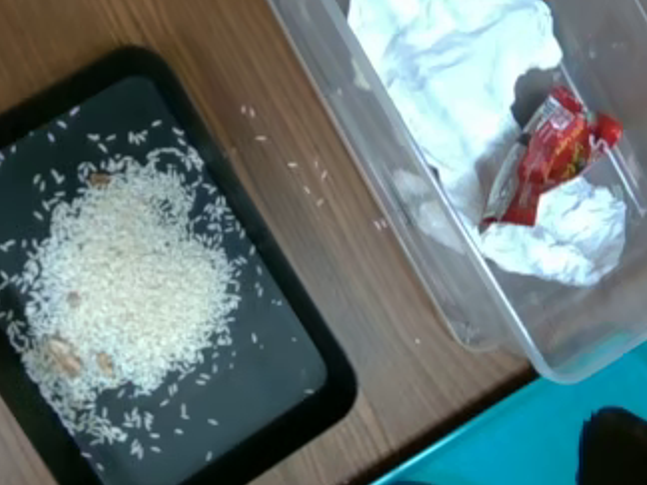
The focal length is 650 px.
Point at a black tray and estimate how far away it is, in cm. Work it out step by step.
Location: (274, 394)
Edges: (7, 112), (246, 481)
Size in pixels = sqrt((246 - 7)^2 + (481 - 112)^2) = 440 px
Physical size: about 28.8 cm
Distance from the camera = focal length * physical size / size in pixels = 650 * 28.8 / 440 = 42.5 cm
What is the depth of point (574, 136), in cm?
45.4
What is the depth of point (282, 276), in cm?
44.2
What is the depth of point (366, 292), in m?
0.46
